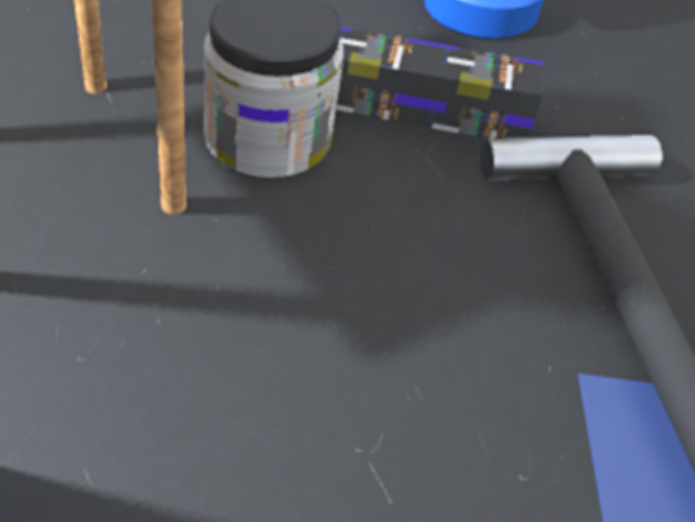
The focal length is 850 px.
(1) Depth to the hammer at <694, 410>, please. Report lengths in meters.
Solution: approx. 0.458 m
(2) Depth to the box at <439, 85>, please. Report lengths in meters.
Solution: approx. 0.587 m
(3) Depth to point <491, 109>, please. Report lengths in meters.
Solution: approx. 0.594 m
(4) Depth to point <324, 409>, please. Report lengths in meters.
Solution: approx. 0.456 m
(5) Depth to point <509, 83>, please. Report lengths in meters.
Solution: approx. 0.584 m
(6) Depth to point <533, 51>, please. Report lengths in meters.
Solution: approx. 0.691 m
